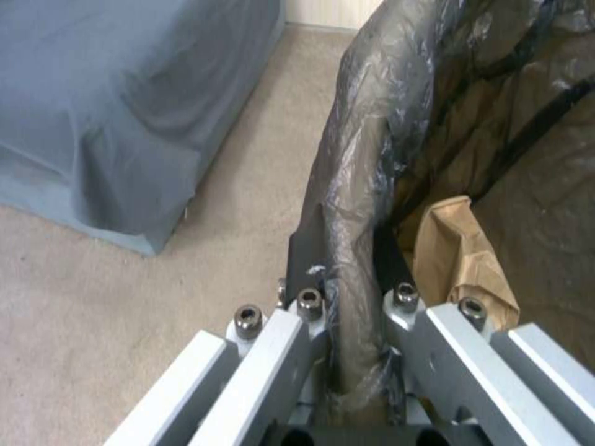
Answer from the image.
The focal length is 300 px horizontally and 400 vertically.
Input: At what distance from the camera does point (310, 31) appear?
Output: 1.029 m.
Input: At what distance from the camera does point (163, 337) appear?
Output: 0.544 m.
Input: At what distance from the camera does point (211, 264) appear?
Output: 0.612 m.
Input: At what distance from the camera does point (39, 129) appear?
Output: 0.411 m.
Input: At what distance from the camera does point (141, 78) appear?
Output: 0.439 m.
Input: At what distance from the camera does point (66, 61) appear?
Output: 0.432 m.
